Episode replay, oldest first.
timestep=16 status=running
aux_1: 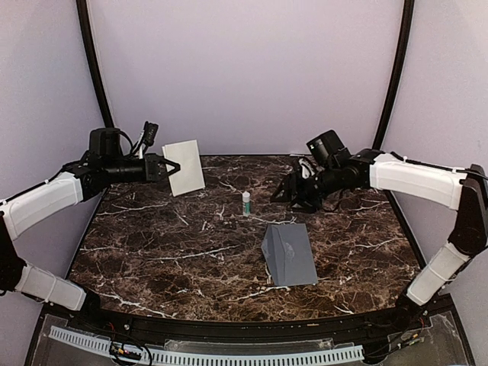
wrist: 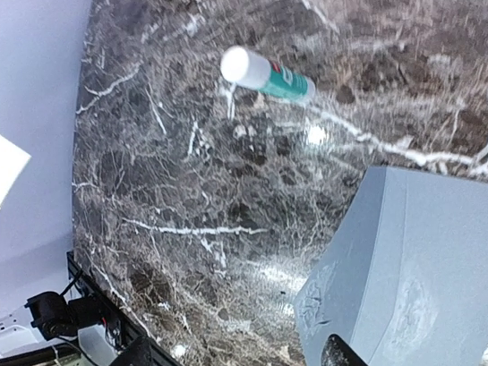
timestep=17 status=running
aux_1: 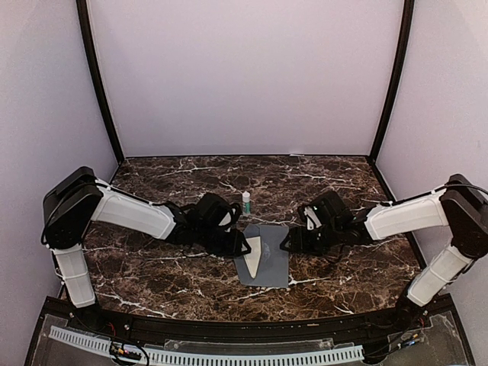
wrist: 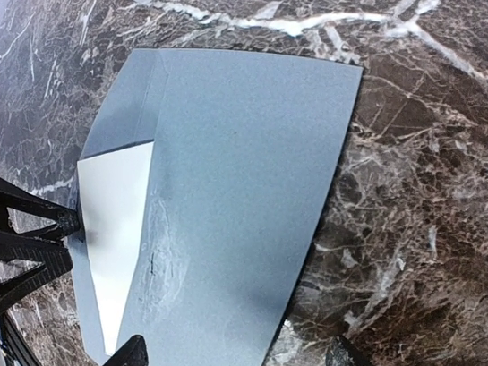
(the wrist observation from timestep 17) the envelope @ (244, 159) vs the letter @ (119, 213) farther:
The letter.
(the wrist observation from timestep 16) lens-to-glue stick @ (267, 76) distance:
0.193 m.
